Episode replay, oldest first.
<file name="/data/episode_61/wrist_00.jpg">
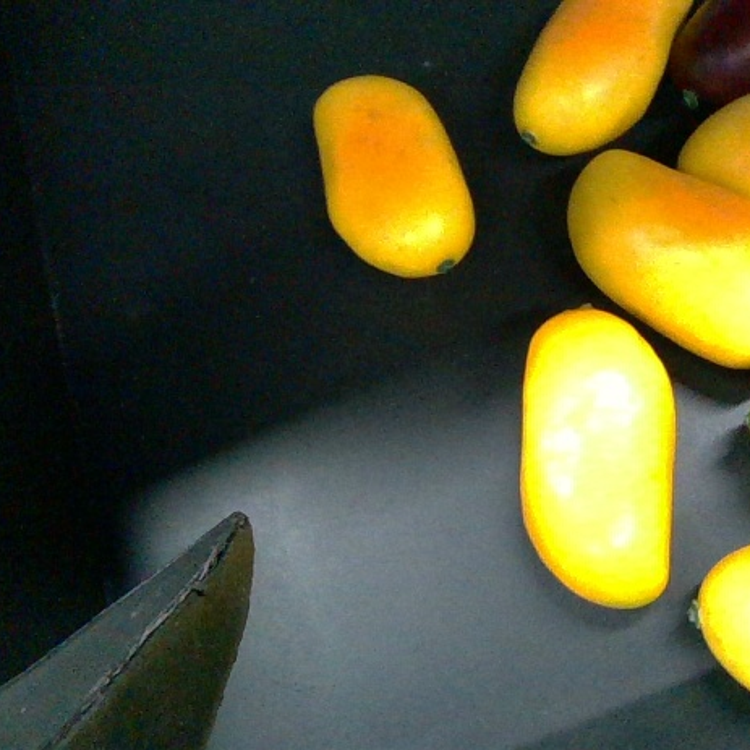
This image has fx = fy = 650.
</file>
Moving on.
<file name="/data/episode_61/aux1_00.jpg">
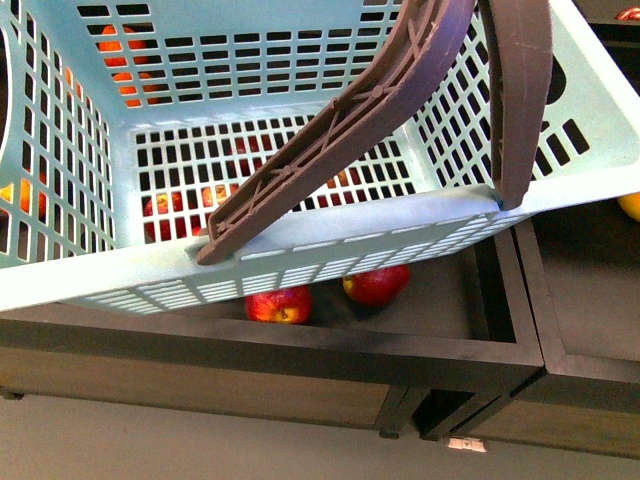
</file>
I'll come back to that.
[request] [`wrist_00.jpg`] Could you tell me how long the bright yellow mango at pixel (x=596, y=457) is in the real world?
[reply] Around 114 millimeters, longest side.
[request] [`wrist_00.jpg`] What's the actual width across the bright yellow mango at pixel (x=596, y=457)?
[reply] Best guess: 58 millimeters.
